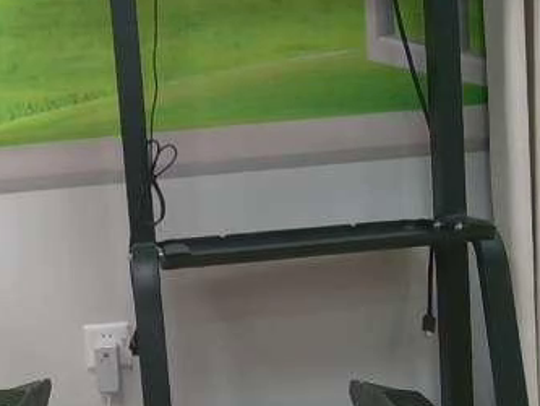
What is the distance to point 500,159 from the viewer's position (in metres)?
1.153

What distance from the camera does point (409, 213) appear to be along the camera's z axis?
123.9 cm

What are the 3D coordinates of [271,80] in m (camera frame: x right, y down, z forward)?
(-0.001, -0.220, 1.181)

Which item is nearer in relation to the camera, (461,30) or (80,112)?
(80,112)

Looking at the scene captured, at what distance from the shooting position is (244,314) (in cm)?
118.9

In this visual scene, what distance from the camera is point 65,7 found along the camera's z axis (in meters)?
1.113

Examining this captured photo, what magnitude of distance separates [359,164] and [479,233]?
303 millimetres

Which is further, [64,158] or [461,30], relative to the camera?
[461,30]

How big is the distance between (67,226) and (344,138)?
53.4 centimetres

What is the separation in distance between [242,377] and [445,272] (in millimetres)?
410

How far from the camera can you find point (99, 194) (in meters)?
1.136

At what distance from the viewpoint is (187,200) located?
116.6 centimetres

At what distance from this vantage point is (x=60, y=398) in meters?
1.134

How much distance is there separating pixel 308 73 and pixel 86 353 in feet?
2.156

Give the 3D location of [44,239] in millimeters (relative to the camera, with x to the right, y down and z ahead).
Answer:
(-414, 66, 1121)

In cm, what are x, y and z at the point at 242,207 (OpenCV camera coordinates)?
(-5.4, 0.9, 118.3)

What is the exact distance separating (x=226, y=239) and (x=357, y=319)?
322mm

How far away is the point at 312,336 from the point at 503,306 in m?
0.357

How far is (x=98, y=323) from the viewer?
114.2 cm

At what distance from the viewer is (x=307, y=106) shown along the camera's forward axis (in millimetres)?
1194

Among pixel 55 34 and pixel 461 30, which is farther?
pixel 461 30
